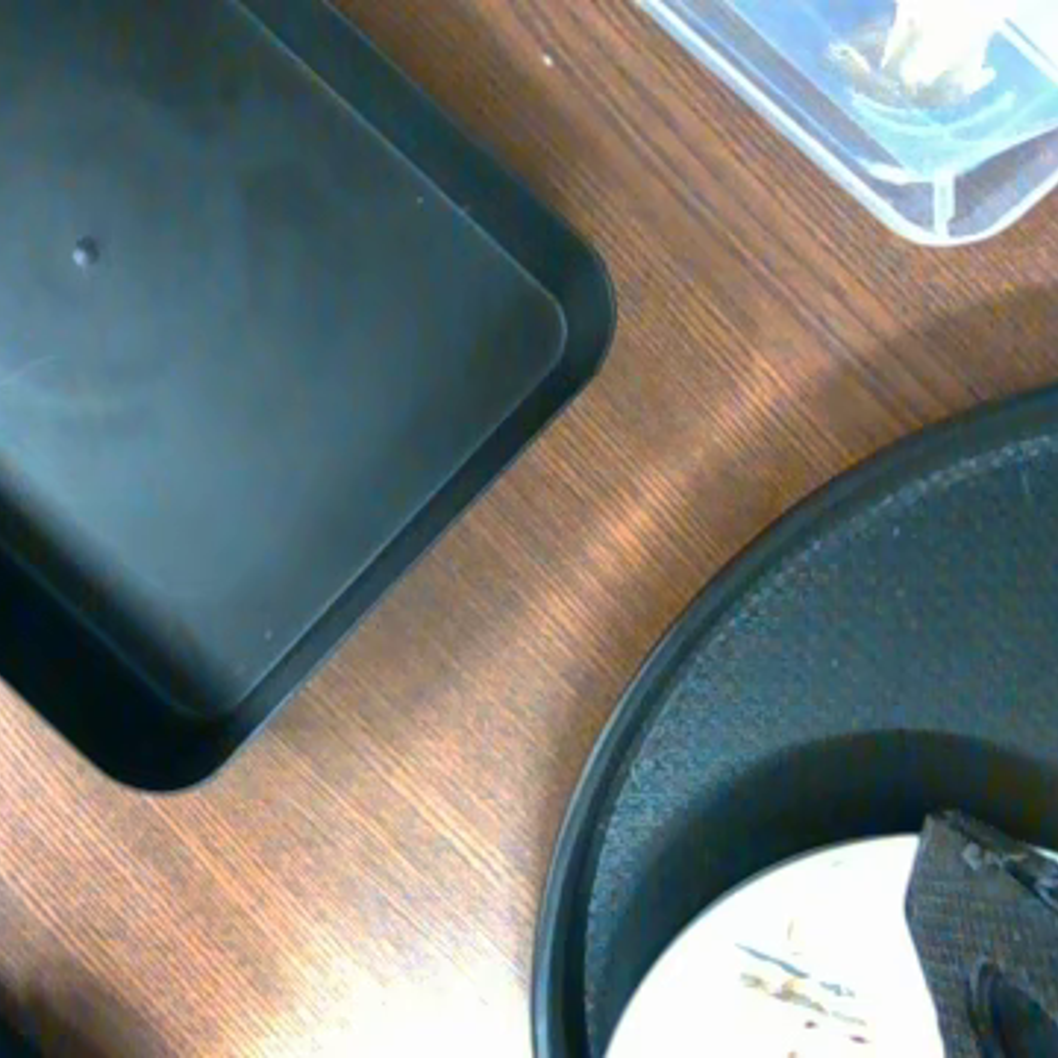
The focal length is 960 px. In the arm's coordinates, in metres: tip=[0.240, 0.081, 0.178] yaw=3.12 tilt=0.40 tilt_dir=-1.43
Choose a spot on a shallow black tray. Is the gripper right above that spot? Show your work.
Shallow black tray: pixel (997, 636)
Spot straight below the gripper: (492, 602)
Error right in the picture ≈ 0.145 m
Error up in the picture ≈ -0.007 m
Picture right, in the arm's axes = (cos(yaw), sin(yaw)) = (cos(3.12), sin(3.12)) = (-1.000, 0.022)
Picture up, in the arm's axes = (-sin(yaw), cos(yaw)) = (-0.022, -1.000)
Move = error right × picture right + error up × picture up = 0.145 × (-1.000, 0.022) + (-0.007) × (-0.022, -1.000) = (-0.145, 0.010) m
Target = tip + move = (0.240, 0.081) + (-0.145, 0.010) = (0.095, 0.091) m
Distance to move = √((-0.145)² + 0.010²) = 0.145 m
Lined up (within 0.02 m)? 0.145 ≥ 0.02, so no
